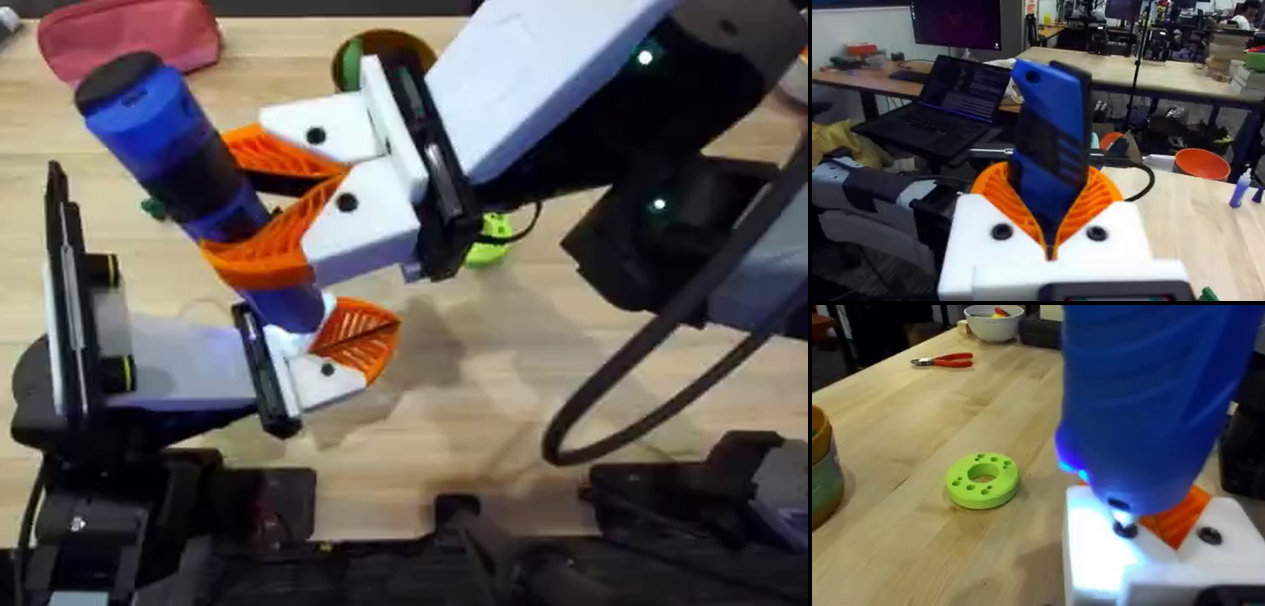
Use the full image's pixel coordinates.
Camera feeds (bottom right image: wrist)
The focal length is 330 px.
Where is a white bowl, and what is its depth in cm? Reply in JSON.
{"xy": [995, 320], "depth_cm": 78.3}
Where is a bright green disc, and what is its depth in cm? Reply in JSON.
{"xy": [983, 478], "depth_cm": 41.9}
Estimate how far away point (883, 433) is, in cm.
50.2
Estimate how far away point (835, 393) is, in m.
0.61
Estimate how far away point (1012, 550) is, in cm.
33.6
